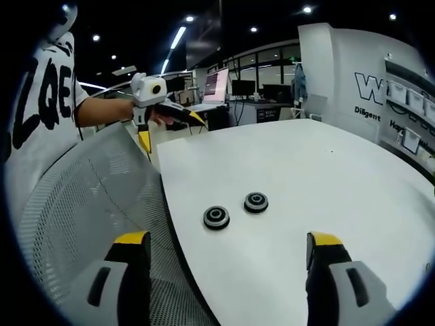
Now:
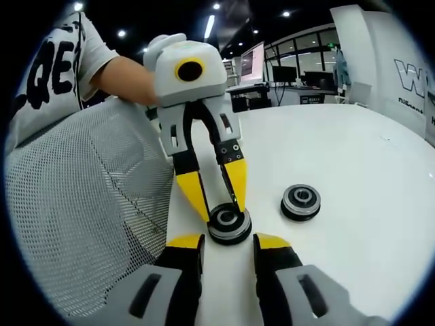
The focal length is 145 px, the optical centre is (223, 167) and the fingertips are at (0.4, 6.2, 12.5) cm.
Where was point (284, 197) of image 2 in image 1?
[245, 200]
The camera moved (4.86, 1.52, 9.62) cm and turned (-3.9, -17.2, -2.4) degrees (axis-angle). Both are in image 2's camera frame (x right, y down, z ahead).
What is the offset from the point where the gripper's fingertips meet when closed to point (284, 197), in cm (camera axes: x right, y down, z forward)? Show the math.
Match in image 1: (245, 200)
Lens distortion: small
Without the rotation = (245, 200) rotated by (3.9, 17.2, 2.4) degrees = (291, 194)
Disparity in x = 291 - 284 = 7 px, too small to triangulate
Estimated depth ≈ 14.0 cm
Right of the camera ≈ 6.4 cm
Down from the camera ≈ 3.2 cm
From the fingertips = (right, down, depth) - fingertips = (6.4, 3.2, 14.0) - (0.4, 6.2, 12.5) = (6.0, -3.0, 1.5) cm
If I closed now, would that point be between the fingertips? no
